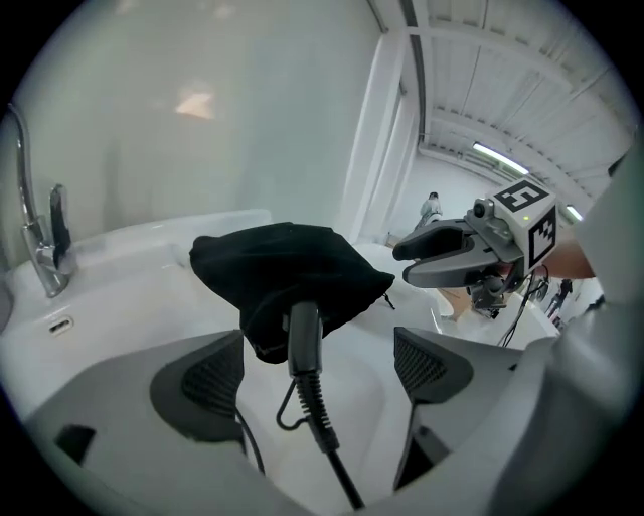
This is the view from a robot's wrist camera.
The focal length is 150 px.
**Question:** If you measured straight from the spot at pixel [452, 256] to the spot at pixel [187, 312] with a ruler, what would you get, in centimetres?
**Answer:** 39.3 centimetres.

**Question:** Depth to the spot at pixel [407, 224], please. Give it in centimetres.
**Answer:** 309.4 centimetres.

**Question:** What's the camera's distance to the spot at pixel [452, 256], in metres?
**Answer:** 0.131 metres.

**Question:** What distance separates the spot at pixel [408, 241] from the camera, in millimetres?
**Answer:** 180 millimetres.

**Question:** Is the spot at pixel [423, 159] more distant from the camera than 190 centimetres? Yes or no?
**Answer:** Yes.

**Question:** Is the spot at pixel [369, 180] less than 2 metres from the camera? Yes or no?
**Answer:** Yes.

